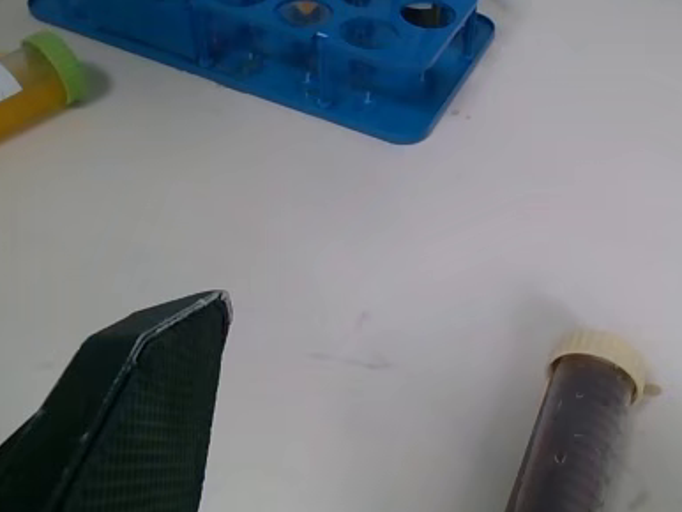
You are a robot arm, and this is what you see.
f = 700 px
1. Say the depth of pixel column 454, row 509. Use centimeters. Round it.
Roughly 22 centimeters from the viewpoint.
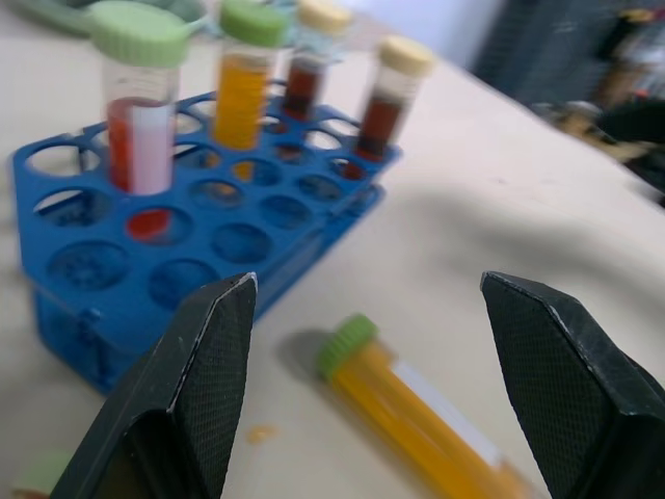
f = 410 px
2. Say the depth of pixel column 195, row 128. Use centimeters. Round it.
Roughly 25 centimeters from the viewpoint.
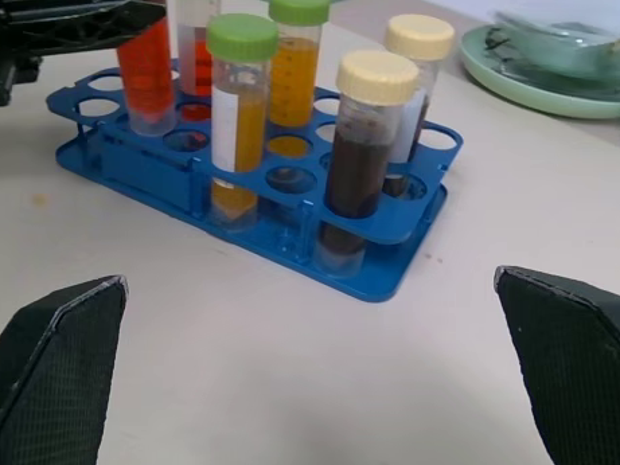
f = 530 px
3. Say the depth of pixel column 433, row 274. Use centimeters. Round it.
Roughly 32 centimeters from the viewpoint.
